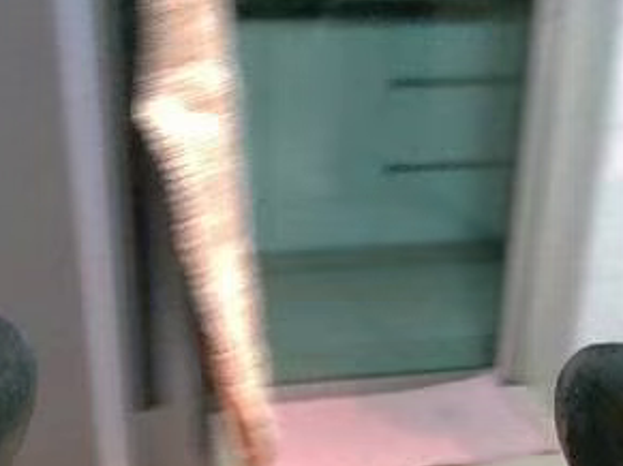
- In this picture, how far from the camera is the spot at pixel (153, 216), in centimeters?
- roughly 29.4 centimeters
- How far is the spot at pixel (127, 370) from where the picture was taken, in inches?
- roughly 12.2 inches
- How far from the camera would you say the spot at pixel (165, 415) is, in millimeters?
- roughly 320 millimeters
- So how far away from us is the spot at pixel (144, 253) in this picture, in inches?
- roughly 11.7 inches
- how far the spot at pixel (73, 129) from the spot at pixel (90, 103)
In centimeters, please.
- roughly 1.0 centimeters
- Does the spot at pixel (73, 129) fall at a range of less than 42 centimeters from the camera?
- yes
